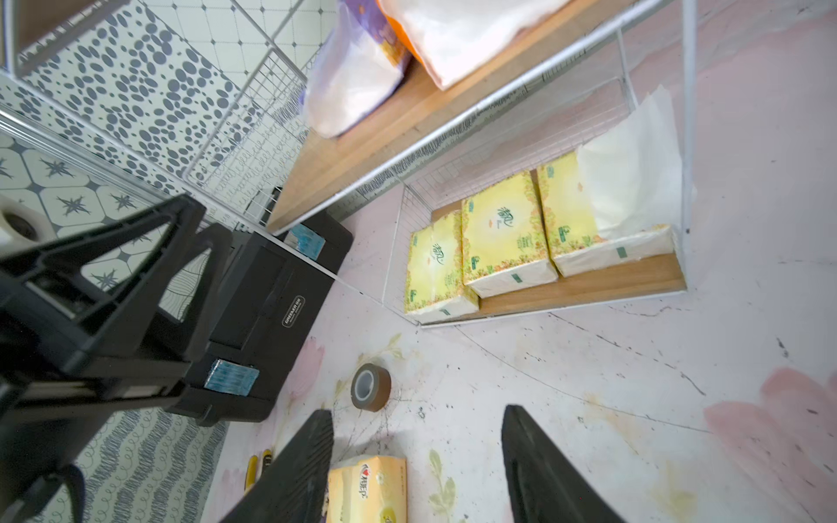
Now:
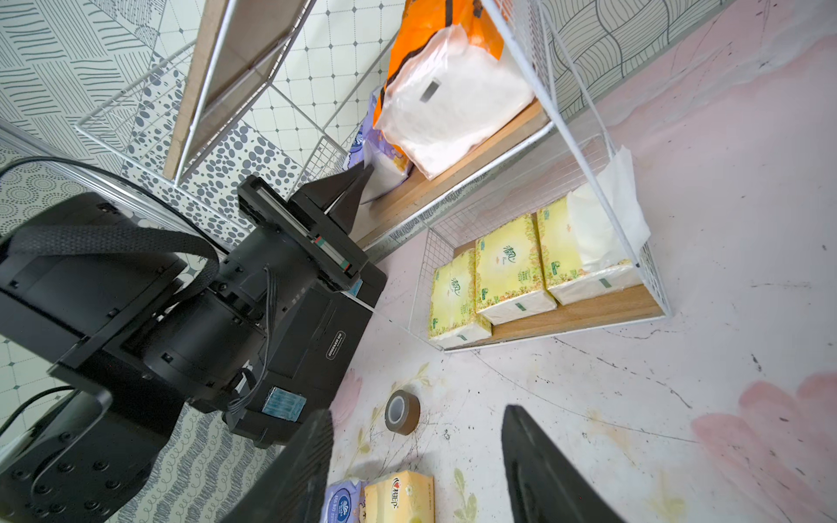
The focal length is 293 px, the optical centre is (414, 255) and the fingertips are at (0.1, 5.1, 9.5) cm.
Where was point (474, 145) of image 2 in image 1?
[523, 29]
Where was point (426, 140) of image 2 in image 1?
[448, 13]
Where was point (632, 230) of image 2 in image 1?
[672, 189]
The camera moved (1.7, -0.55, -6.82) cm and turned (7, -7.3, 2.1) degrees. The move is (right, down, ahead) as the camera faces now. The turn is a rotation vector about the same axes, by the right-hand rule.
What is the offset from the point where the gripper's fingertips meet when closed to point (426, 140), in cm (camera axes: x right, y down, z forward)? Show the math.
Same point in image 1: (448, 13)
Lens distortion: small
With the camera's turn undone = (448, 13) rotated by (-7, 7.3, -2.1) degrees = (474, 62)
Disparity in y = 62 - 140 = -78 px
Pixels from centre = 62 - 255 = -193 px
Depth = (focal length * move down - pixels from centre * move ahead) / disparity = (293 * (-0.55) - (-193) * (-6.82)) / (-78) = (-161.15 - 1316.26) / (-78) = -1477.41 / (-78) = 18.9 cm
Right of the camera ~ 0.8 cm
Down from the camera ~ -7.0 cm
Offset = (right, down, depth) - fingertips = (0.8, -7.0, 18.9) - (0.1, 5.1, 9.5) = (0.7, -12.1, 9.4) cm
Between the fingers? no
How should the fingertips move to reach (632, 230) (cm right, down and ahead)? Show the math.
Same point in image 1: (672, 189)
Lens distortion: small
With the camera's turn undone = (672, 189) rotated by (-7, 7.3, -2.1) degrees = (737, 209)
Disparity in x = 737 - 632 = 105 px
Pixels from centre = 737 - 414 = 323 px
Depth = (focal length * move right - pixels from centre * move ahead) / disparity = (293 * 1.7 - 323 * (-6.82)) / 105 = (498.1 - (-2202.86)) / 105 = 2700.96 / 105 = 25.7 cm
Right of the camera ~ 19.2 cm
Down from the camera ~ -2.0 cm
Offset = (right, down, depth) - fingertips = (19.2, -2.0, 25.7) - (0.1, 5.1, 9.5) = (19.1, -7.1, 16.2) cm
Between the fingers? no
